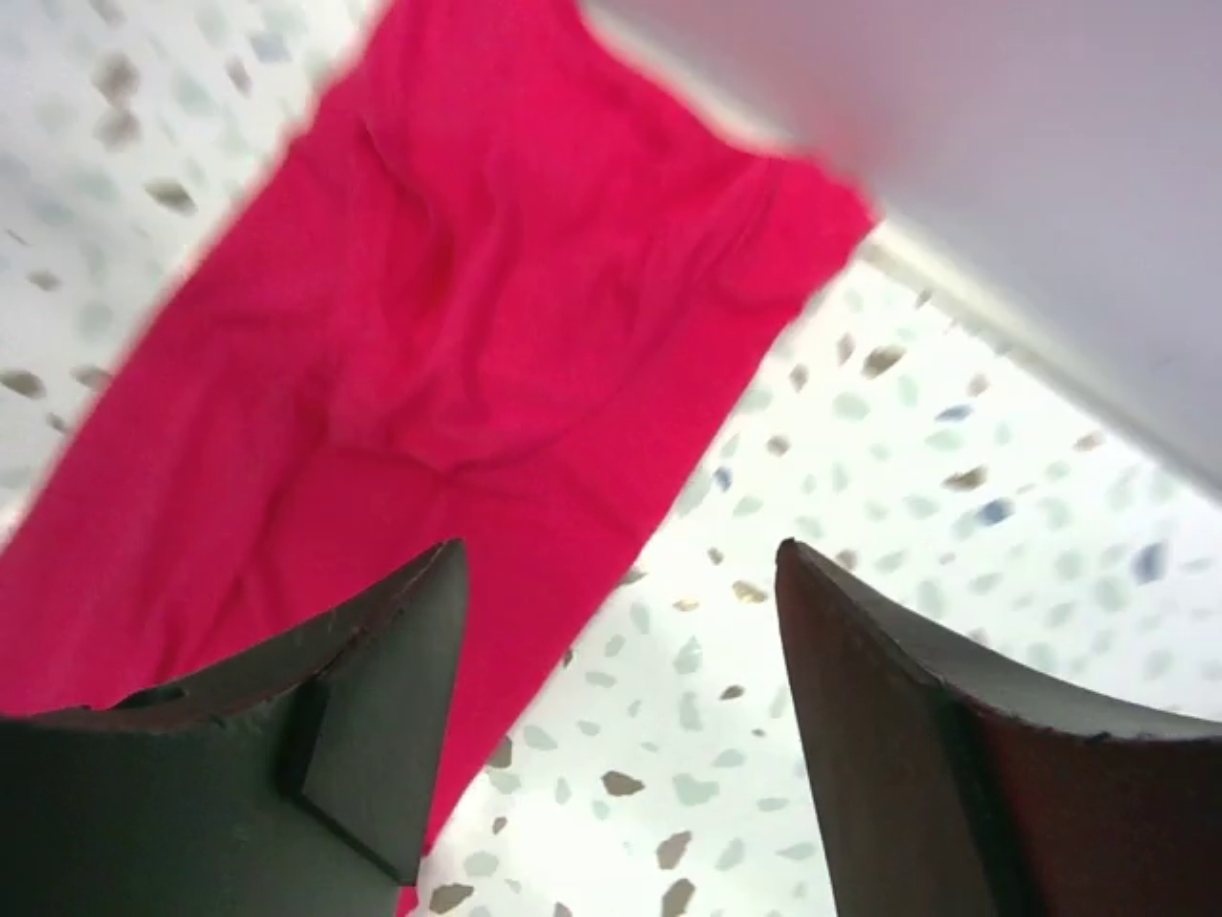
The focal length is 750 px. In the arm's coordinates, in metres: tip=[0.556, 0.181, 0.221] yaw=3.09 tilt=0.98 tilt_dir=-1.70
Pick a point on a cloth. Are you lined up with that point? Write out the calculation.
Cloth: pixel (447, 329)
Going straight down, the gripper lands at: (572, 551)
Offset right in the picture ≈ -0.058 m
Offset up in the picture ≈ 0.100 m
Picture right, in the arm's axes = (cos(yaw), sin(yaw)) = (cos(3.09), sin(3.09)) = (-0.999, 0.052)
Picture up, in the arm's axes = (-sin(yaw), cos(yaw)) = (-0.052, -0.999)
Move = offset right × picture right + offset up × picture up = -0.058 × (-0.999, 0.052) + 0.100 × (-0.052, -0.999) = (0.053, -0.103) m
New position = tip + move = (0.556, 0.181) + (0.053, -0.103) = (0.609, 0.078) m
Distance to move = √(0.053² + (-0.103)²) = 0.116 m
Lined up (within 0.02 m)? 0.116 ≥ 0.02, so no
